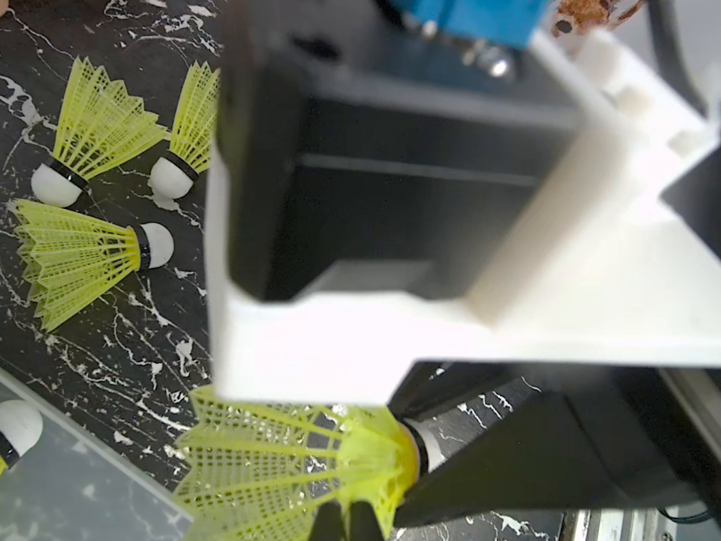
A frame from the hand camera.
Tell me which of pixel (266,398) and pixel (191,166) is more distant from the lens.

pixel (191,166)

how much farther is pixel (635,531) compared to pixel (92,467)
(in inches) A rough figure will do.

approximately 5 in

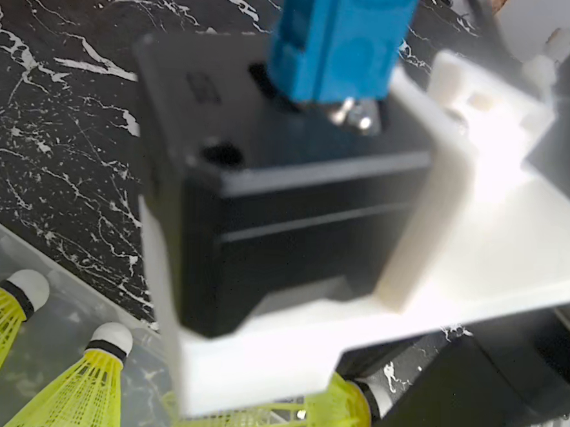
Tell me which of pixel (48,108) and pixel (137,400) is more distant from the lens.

pixel (48,108)

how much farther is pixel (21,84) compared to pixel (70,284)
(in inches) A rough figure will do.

approximately 2 in

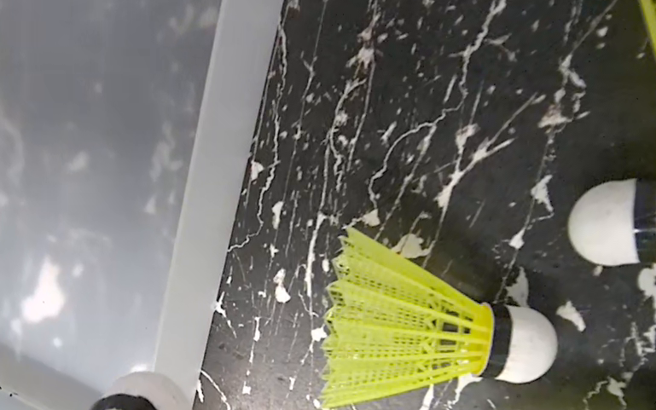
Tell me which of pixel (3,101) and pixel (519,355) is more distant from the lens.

pixel (3,101)

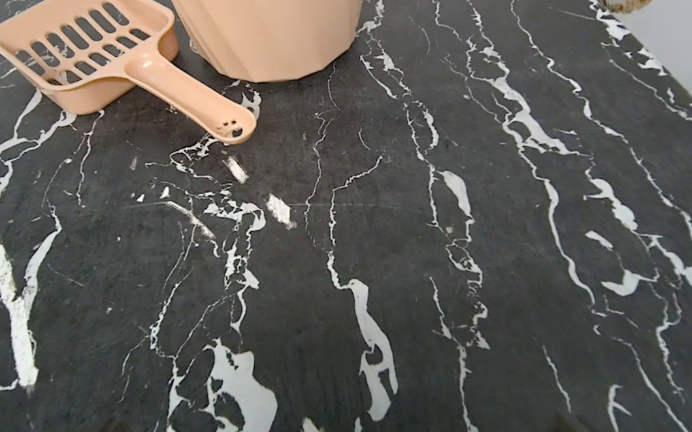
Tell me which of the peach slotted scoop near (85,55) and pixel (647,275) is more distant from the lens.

the peach slotted scoop near (85,55)

